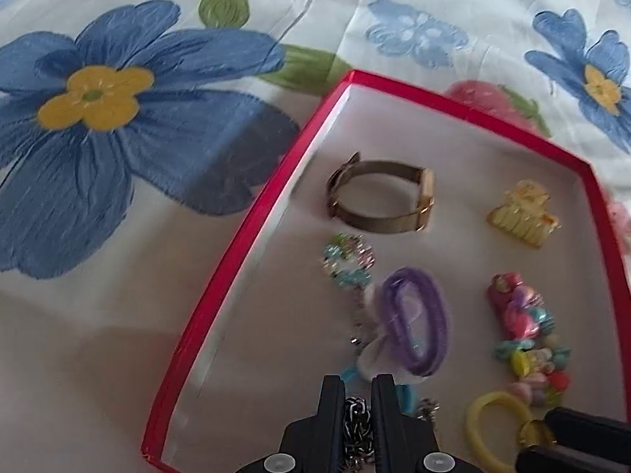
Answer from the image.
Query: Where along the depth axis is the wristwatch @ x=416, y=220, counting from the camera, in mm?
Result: 209 mm
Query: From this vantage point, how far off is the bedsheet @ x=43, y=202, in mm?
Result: 151 mm
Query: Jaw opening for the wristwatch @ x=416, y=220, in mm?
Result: 59 mm
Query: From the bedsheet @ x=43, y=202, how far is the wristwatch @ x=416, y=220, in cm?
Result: 20.1 cm
